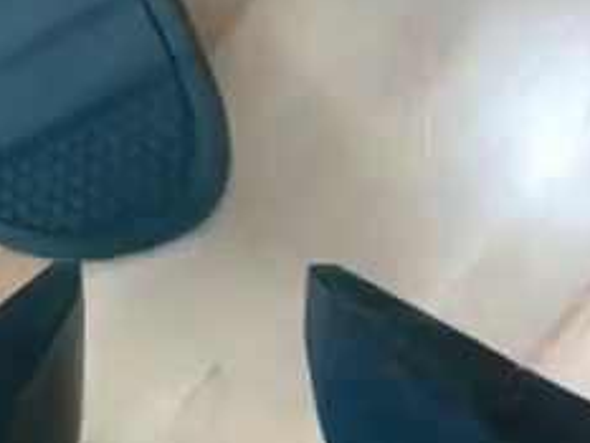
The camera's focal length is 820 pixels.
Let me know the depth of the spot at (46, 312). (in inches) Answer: The spot at (46, 312) sits about 3.4 in away.
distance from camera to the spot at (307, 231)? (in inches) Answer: Estimated at 11.2 in.
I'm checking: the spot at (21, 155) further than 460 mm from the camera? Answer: No
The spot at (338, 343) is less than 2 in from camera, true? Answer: No
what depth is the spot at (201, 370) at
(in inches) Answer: It's 11.5 in away.
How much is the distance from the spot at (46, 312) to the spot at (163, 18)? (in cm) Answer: ~14.0 cm
